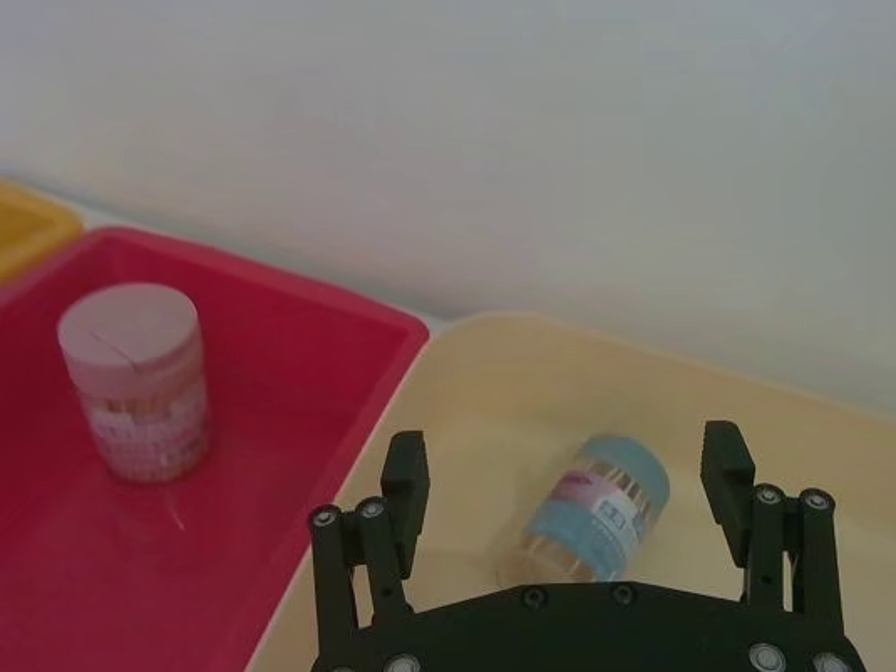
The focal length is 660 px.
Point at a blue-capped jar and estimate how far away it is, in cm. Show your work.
Position in the image: (590, 506)
Edge pixels: (545, 496), (634, 552)
Apparent span = sqrt((634 - 545)**2 + (552 - 496)**2) = 105 px
True span ~ 4.7 cm
Distance = focal length * true span / apparent span = 660 * 4.7 / 105 = 29.5 cm
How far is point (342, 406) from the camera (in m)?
0.351
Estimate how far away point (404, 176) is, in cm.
39.4
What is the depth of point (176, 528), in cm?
28.9
